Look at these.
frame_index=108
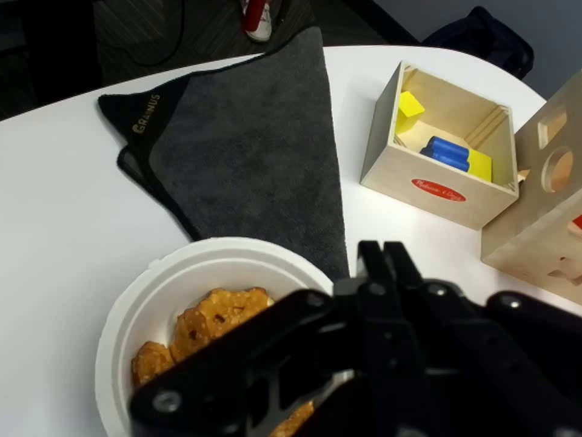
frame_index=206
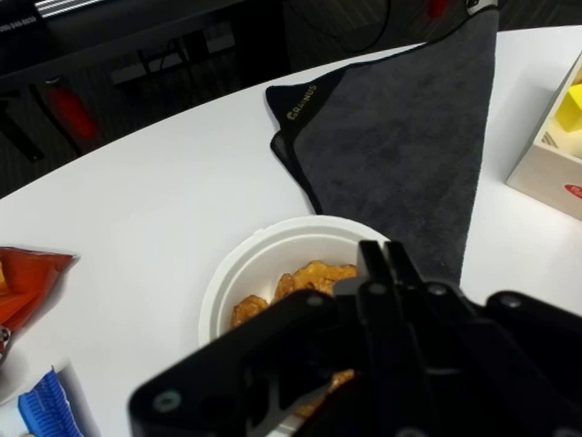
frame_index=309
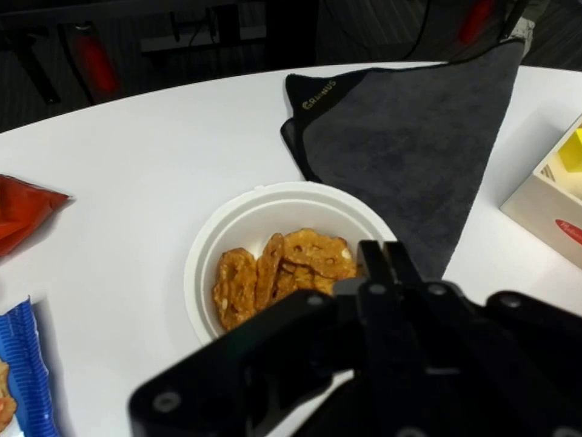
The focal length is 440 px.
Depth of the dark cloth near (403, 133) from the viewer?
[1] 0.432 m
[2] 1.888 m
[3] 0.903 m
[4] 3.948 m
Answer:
1
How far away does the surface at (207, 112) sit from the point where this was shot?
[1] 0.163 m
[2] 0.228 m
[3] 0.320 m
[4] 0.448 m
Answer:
4
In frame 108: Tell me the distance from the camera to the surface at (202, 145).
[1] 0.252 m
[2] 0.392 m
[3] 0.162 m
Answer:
2
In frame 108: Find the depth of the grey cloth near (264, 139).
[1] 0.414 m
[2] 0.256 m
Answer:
1
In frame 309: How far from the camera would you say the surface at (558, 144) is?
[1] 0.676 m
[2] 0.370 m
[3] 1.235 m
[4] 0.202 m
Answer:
2
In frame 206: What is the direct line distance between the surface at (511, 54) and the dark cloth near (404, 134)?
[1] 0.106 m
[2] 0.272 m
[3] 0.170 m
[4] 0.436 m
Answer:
3
